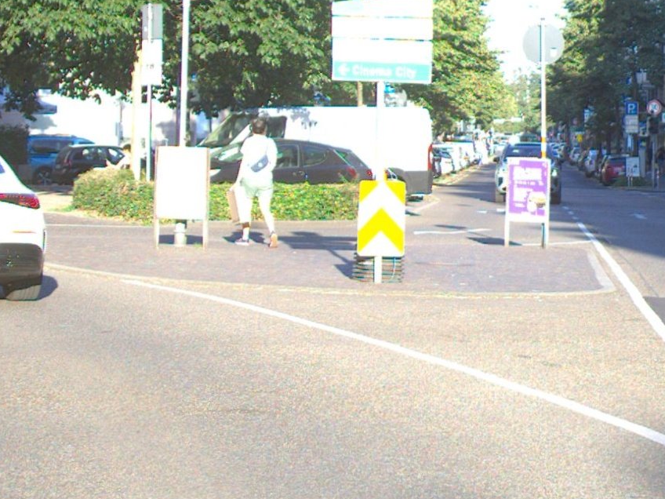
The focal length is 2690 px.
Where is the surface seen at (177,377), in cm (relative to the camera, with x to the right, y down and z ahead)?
(-99, 81, 1726)

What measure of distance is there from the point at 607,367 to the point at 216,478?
6.35 metres

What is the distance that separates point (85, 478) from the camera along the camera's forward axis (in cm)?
1242

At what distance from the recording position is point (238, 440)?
13797mm

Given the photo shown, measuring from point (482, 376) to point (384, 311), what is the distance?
611 cm

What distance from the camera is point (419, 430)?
14307mm

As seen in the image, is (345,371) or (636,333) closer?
(345,371)

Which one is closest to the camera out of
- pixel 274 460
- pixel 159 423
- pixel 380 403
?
pixel 274 460

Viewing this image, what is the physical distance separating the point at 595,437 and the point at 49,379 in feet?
14.4

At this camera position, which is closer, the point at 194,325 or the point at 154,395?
the point at 154,395

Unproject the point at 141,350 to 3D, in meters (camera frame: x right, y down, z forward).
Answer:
(-1.36, 0.71, 19.23)

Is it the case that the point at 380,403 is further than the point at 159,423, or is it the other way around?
the point at 380,403

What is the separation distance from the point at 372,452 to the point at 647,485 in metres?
1.68

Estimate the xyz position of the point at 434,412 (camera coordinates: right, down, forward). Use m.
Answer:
(0.58, 0.92, 15.29)

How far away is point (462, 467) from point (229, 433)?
177 centimetres

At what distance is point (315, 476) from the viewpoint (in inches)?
485

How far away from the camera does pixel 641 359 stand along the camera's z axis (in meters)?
19.1

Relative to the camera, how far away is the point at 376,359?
18805 millimetres

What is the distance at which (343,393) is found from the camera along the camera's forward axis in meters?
16.3

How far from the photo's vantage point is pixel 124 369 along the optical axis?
17841 millimetres

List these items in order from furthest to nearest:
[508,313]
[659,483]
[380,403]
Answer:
1. [508,313]
2. [380,403]
3. [659,483]

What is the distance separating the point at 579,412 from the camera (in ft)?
50.3

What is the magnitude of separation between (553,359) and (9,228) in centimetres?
554
